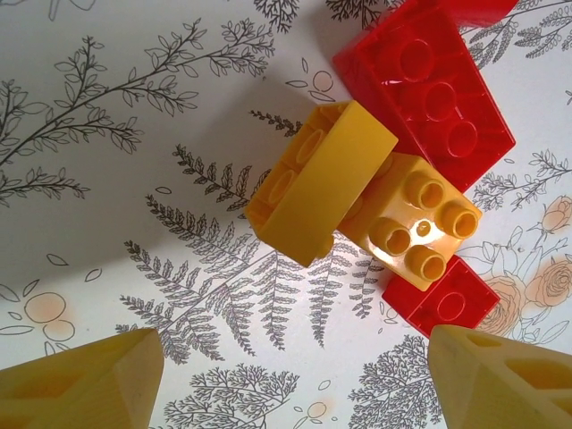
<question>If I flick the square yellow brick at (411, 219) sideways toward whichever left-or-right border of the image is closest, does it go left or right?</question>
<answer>right</answer>
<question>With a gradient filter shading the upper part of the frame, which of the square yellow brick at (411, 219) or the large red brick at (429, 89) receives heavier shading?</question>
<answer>the large red brick</answer>
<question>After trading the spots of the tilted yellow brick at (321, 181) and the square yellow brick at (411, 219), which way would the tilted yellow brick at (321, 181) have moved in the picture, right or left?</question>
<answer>right</answer>
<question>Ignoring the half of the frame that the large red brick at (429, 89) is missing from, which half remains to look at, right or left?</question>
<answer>right</answer>
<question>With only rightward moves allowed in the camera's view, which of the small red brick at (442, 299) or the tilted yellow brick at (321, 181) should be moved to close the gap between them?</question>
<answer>the tilted yellow brick</answer>
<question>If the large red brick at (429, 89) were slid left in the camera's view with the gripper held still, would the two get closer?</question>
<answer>yes</answer>
